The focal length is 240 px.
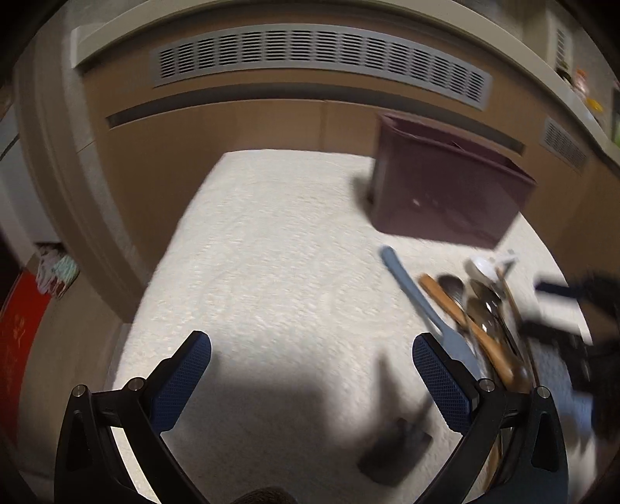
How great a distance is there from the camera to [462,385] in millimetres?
62

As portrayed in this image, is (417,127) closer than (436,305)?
No

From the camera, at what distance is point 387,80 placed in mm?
275

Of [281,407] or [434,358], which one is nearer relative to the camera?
[434,358]

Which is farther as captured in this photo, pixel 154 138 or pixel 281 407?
pixel 154 138

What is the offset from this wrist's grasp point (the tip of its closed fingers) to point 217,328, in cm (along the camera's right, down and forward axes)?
(-6.3, 1.1, 1.9)

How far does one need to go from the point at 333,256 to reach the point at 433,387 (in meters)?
0.139

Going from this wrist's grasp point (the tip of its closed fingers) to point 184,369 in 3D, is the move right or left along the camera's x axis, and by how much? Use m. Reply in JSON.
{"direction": "left", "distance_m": 0.050}

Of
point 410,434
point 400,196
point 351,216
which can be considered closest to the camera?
point 410,434

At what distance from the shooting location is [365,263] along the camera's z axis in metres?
0.200

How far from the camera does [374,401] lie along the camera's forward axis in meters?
0.123

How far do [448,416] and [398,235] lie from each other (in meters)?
0.189

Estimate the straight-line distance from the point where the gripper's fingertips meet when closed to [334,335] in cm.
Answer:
3.1

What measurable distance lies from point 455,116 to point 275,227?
0.371 meters

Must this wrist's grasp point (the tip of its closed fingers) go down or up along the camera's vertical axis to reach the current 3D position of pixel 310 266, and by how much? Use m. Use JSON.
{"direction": "up", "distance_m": 0.031}

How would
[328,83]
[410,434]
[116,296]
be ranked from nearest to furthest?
[410,434], [328,83], [116,296]

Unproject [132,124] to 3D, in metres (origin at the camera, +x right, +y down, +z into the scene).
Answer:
(-0.341, -0.263, 0.300)

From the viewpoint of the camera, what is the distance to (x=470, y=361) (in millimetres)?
126

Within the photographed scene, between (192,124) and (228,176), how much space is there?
158 mm

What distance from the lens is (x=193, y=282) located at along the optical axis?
0.174 meters

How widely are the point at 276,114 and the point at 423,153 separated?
0.264 metres

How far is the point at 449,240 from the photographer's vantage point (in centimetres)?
22.5

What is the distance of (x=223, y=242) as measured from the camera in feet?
0.676

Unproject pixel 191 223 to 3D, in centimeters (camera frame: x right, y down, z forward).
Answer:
(-12.4, -4.0, 22.2)

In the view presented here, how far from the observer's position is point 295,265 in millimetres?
193

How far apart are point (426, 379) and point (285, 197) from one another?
228 millimetres

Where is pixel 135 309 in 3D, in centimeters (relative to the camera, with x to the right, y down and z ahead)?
(-52.4, 14.1, 55.9)
